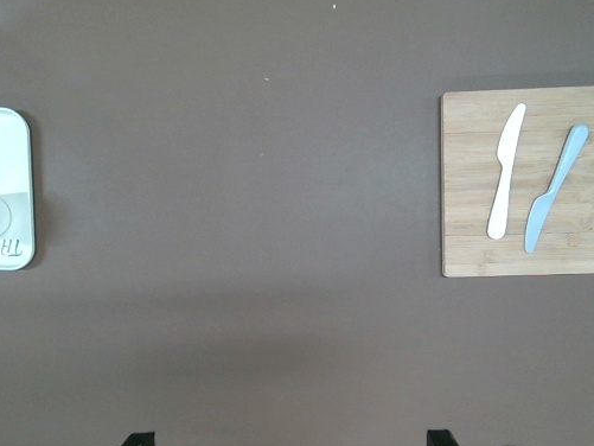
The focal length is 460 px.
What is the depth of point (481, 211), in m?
0.596
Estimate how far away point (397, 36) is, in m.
0.588
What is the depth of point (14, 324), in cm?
65.4
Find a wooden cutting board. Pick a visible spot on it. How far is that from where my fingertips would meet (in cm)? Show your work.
Where the fingertips would meet: pixel (291, 438), depth ≈ 16.4 cm
Wooden cutting board: pixel (592, 234), depth ≈ 59.4 cm
Ahead = object depth − fingertip depth = 59.4 − 16.4 = 43.0 cm
Right of the fingertips ≈ 36.4 cm
Down from the fingertips ≈ -10.8 cm
Straight-line distance = √(ahead² + right² + down²) = √(43.0² + 36.4² + (-10.8)²) = 57.4 cm
